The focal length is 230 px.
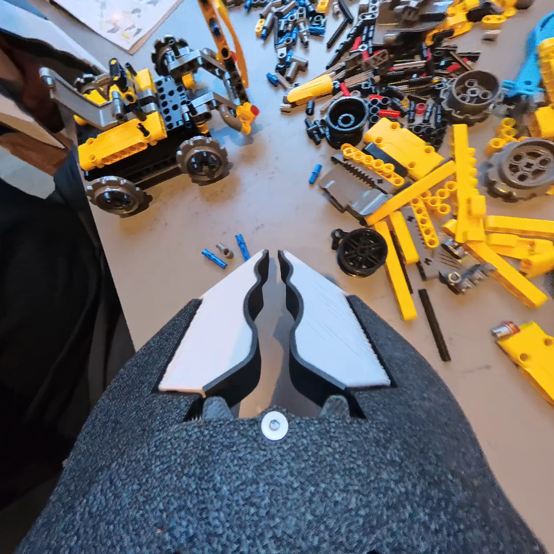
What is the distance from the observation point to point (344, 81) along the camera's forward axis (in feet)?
0.65

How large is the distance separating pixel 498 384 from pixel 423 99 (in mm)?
209

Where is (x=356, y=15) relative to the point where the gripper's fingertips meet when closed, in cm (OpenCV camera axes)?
(7.4, -22.8, 6.2)

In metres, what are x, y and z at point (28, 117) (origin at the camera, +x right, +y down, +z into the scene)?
(-0.210, -0.135, 0.196)

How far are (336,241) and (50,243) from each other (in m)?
0.31

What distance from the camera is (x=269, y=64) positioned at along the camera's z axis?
222 mm

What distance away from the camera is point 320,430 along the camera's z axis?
0.05 m

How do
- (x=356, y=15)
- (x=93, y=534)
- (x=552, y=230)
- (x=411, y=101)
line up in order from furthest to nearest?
1. (x=356, y=15)
2. (x=411, y=101)
3. (x=552, y=230)
4. (x=93, y=534)

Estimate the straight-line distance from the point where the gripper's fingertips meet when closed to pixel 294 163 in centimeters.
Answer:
9.4

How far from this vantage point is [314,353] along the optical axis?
0.239ft

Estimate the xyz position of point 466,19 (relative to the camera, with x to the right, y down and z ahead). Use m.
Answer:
(0.155, -0.210, 0.190)

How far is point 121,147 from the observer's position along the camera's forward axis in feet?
0.59

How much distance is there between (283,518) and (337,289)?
3.00 inches

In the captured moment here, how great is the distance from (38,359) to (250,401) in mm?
228

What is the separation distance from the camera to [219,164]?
0.19 meters

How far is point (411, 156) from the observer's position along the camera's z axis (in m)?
0.17

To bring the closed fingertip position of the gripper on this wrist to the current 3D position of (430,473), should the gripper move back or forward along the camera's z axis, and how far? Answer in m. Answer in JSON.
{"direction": "back", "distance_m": 0.108}

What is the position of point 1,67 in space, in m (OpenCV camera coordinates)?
(-0.258, -0.196, 0.217)

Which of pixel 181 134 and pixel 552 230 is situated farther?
pixel 181 134

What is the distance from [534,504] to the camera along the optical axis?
0.416 ft

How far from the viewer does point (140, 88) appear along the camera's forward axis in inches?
7.45

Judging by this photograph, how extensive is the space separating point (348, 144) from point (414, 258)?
0.334 feet

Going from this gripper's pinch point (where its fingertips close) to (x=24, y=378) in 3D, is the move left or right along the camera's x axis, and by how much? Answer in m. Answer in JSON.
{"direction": "left", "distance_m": 0.243}

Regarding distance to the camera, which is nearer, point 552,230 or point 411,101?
point 552,230

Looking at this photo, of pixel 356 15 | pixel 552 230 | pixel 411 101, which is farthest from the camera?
pixel 356 15

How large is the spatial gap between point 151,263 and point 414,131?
236 mm
